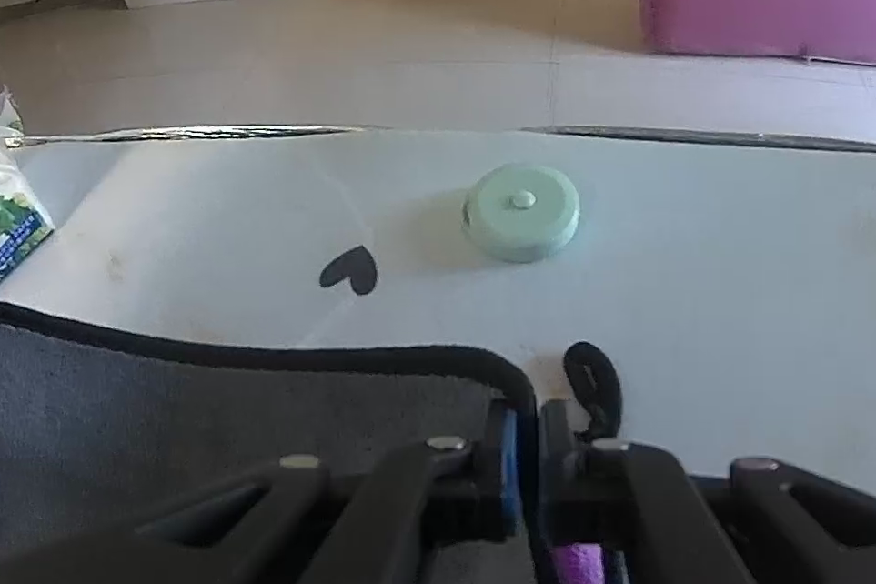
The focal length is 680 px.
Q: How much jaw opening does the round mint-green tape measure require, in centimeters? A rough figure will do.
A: 5
